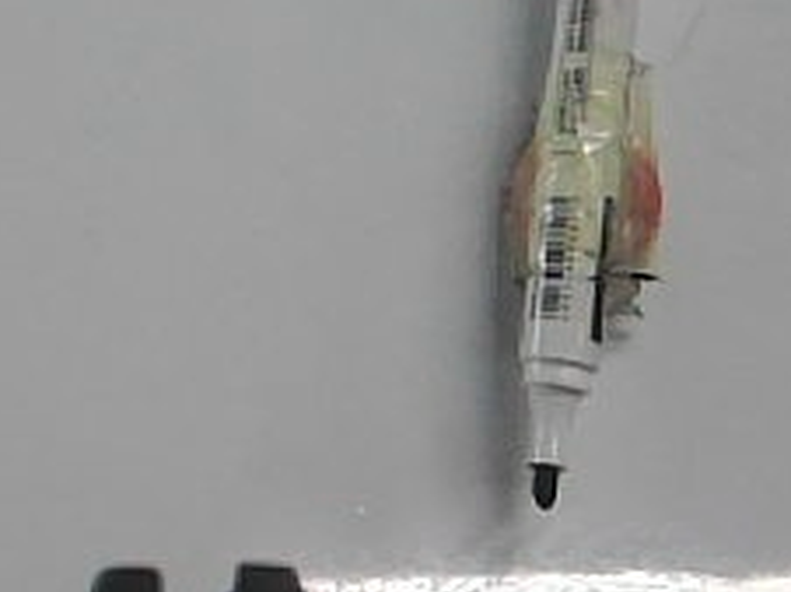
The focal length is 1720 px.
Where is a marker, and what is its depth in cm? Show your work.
Location: (582, 201)
Endpoints: (523, 159), (652, 159)
Size in the image = 652 - 523 = 129 px
Physical size ~ 2.6 cm
Distance from the camera = focal length * physical size / size in the image = 1720 * 2.6 / 129 = 34.7 cm
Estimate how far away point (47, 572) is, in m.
0.33
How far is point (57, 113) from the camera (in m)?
0.35
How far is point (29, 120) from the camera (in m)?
0.35
